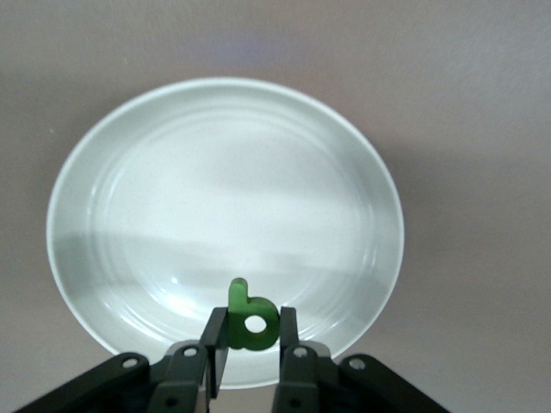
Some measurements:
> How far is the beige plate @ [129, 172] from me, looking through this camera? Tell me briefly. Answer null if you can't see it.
That's 18.4 cm.
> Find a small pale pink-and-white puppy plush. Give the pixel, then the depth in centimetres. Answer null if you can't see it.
null
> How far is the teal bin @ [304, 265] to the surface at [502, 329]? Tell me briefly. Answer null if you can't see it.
null
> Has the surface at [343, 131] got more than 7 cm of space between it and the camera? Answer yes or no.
yes
